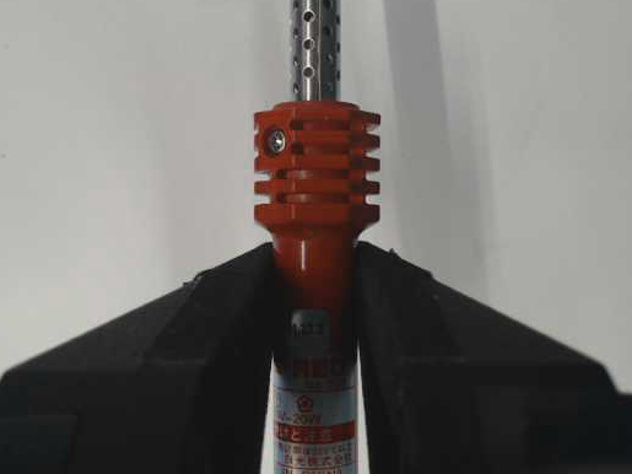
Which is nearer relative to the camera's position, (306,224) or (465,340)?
(465,340)

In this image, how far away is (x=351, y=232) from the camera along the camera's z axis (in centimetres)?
15.0

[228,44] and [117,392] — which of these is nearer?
[117,392]

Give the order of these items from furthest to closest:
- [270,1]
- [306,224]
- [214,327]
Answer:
[270,1] > [306,224] > [214,327]

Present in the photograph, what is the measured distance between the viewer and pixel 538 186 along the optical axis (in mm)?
218

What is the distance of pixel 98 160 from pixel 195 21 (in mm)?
44

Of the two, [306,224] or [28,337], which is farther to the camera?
[28,337]

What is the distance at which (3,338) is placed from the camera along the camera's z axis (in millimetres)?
216

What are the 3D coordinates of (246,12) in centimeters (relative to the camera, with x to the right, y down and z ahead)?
(-1.8, -5.7, 20.4)

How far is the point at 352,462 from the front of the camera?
15.1 cm

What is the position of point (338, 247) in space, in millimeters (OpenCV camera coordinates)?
(4, 2, 149)

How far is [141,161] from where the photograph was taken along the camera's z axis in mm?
209

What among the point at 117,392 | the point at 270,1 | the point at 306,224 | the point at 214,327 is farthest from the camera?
the point at 270,1

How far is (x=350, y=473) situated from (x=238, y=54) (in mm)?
110

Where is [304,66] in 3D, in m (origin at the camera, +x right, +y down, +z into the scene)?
(-0.002, -0.033, 0.153)

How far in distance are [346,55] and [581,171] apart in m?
0.072

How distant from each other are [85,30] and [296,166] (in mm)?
88

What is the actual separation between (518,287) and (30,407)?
17.1 centimetres

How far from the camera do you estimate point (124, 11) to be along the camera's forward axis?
0.661 feet

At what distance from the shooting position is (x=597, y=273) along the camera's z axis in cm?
22.4

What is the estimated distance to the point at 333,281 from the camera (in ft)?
0.486

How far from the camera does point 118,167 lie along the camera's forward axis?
0.209 metres

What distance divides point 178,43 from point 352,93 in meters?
0.047
